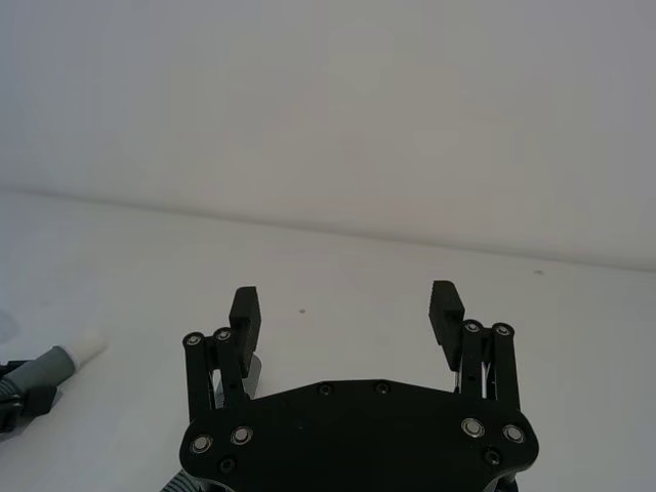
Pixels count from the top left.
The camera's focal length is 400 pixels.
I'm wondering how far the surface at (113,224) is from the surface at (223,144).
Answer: Around 0.180m.
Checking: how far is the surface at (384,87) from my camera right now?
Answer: It's about 0.405m away.
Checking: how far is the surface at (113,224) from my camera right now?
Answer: 0.514m or so.
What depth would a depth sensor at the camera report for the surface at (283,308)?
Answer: Close to 0.399m.
